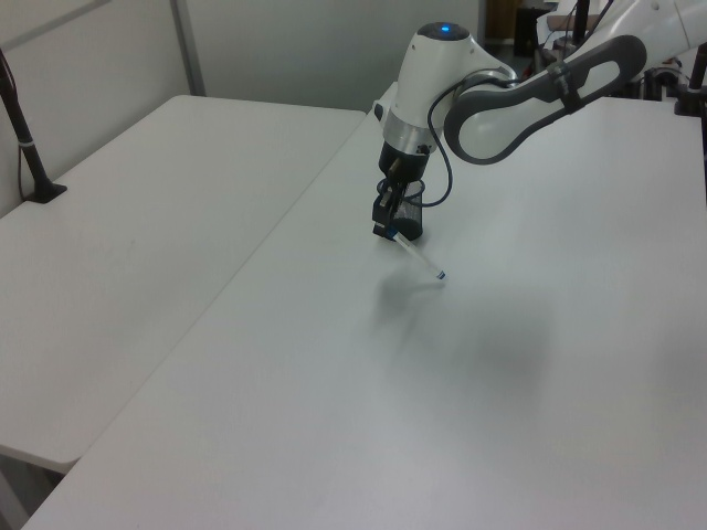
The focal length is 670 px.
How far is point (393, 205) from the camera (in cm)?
108.6
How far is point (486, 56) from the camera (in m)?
0.926
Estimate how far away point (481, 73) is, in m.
0.922
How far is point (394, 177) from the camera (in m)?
1.036
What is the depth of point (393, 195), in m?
1.055
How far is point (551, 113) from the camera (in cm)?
85.0
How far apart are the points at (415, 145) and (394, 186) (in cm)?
8.2
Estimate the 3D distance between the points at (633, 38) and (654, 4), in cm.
4.7
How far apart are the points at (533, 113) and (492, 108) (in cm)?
5.1
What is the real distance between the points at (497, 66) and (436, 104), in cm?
9.6
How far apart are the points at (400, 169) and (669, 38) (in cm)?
39.8
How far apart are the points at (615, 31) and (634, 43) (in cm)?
2.7
